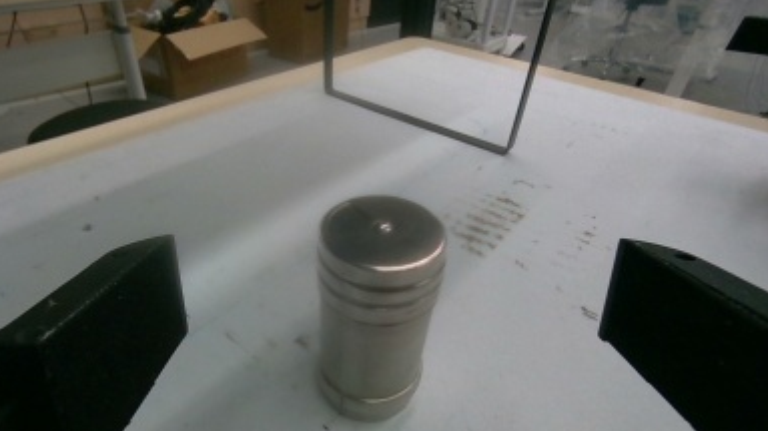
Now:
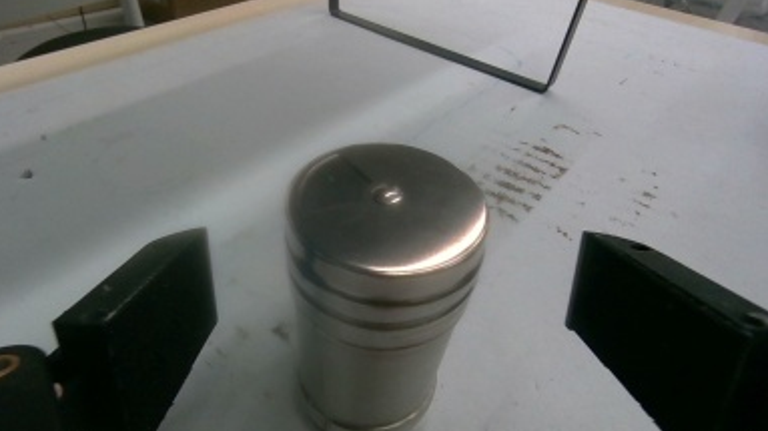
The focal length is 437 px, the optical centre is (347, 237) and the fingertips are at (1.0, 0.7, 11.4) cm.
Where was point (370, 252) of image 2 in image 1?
[373, 258]
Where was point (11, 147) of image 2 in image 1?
[70, 206]
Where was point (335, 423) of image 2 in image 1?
[349, 398]
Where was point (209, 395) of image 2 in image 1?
[249, 389]
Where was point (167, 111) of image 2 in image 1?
[195, 175]
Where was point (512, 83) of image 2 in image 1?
[478, 147]
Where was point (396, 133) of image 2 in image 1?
[386, 189]
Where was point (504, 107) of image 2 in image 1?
[472, 167]
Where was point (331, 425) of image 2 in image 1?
[346, 401]
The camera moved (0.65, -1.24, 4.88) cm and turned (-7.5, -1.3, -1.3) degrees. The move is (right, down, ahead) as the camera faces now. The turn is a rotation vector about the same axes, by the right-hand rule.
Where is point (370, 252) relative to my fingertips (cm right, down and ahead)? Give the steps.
Same point in image 1: (373, 258)
Lens distortion: small
With the camera's turn undone = (373, 258) rotated by (7.5, 1.3, 1.3) degrees = (383, 201)
Parallax in y = 201 - 252 = -51 px
Pixels from centre = 201 - 237 = -36 px
Depth = (focal length · move down - pixels from centre · move ahead) / parallax = (437 · (-1.24) - (-36) · 4.88) / (-51) = (-541.88 - (-175.68)) / (-51) = -366.2 / (-51) = 7.2 cm
Right of the camera = (x - centre x) · depth / focal length = (370 - 347) · 7.2 / 437 = 0.4 cm
Down from the camera = (y - centre y) · depth / focal length = (252 - 237) · 7.2 / 437 = 0.2 cm
From the fingertips = (right, down, depth) - fingertips = (0.4, 0.2, 7.2) - (1.0, 0.7, 11.4) = (-0.6, -0.5, -4.2) cm
Between the fingers? maybe
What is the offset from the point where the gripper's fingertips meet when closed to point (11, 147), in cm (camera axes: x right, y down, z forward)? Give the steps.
Same point in image 1: (70, 206)
Lens distortion: small
With the camera's turn undone = (70, 206) rotated by (7.5, 1.3, 1.3) degrees = (80, 142)
Parallax in x = 80 - 11 = 69 px
Pixels from centre = 80 - 347 = -267 px
Depth = (focal length · move right - pixels from centre · move ahead) / parallax = (437 · 0.65 - (-267) · 4.88) / 69 = (284.05 - (-1302.96)) / 69 = 1587.01 / 69 = 23.0 cm
Right of the camera ≈ -18.0 cm
Down from the camera ≈ -4.8 cm
From the fingertips = (right, down, depth) - fingertips = (-18.0, -4.8, 23.0) - (1.0, 0.7, 11.4) = (-19.0, -5.5, 11.6) cm
Between the fingers? no
